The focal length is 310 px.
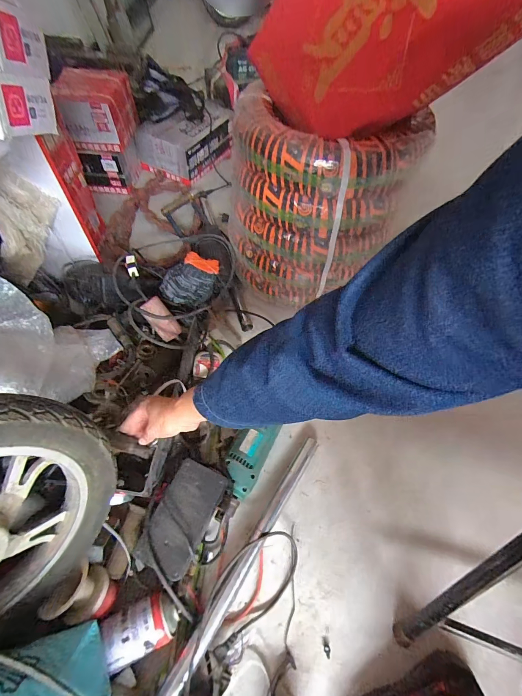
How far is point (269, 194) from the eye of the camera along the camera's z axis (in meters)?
0.58

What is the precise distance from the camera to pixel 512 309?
0.15 m

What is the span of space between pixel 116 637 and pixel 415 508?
1.755 feet

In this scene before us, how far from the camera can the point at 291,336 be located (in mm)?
296

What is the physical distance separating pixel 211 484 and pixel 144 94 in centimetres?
115.4

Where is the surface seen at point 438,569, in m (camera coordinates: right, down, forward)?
(0.315, 0.393, 0.555)

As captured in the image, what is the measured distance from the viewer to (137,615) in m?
0.46

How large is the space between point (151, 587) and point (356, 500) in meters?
0.39

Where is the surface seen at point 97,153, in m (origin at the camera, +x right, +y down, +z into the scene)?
(-0.476, -0.568, 0.913)

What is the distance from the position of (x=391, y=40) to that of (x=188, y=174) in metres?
0.76

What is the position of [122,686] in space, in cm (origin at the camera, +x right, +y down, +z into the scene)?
(-19.5, 47.6, 44.1)

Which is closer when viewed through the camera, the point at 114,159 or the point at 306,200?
the point at 306,200

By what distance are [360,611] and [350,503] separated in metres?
0.16

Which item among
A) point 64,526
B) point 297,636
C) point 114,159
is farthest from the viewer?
point 114,159

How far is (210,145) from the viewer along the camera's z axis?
3.485ft

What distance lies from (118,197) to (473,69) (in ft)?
3.22

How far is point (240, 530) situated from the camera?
558mm

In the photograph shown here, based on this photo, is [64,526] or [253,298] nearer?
[64,526]

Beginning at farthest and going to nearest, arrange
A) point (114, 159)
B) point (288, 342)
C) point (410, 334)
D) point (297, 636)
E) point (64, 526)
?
point (114, 159) → point (297, 636) → point (64, 526) → point (288, 342) → point (410, 334)

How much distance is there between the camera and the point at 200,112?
106.6 cm

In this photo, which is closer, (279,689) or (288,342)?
(288,342)

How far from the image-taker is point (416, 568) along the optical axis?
1.827 ft

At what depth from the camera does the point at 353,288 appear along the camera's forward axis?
0.24m
